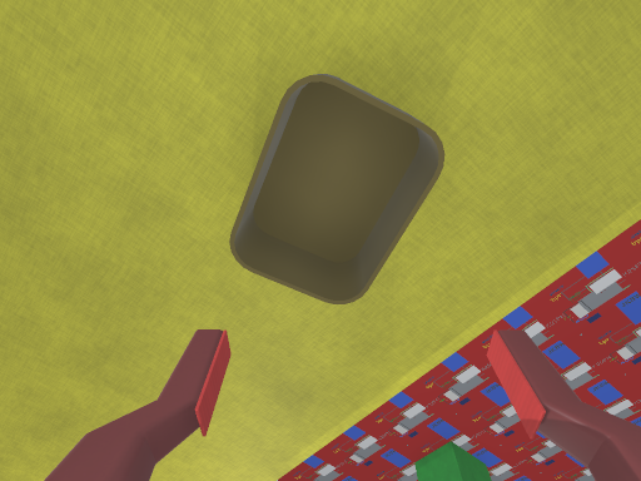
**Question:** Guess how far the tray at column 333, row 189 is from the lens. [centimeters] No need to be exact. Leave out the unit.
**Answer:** 21

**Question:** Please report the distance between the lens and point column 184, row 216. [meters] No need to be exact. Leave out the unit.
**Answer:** 0.23

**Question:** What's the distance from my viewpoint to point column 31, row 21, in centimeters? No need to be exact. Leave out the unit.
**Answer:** 19

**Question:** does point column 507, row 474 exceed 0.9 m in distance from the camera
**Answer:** Yes

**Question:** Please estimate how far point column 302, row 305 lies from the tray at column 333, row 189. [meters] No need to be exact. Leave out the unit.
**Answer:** 0.09

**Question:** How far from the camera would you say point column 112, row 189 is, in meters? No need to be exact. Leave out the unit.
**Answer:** 0.22

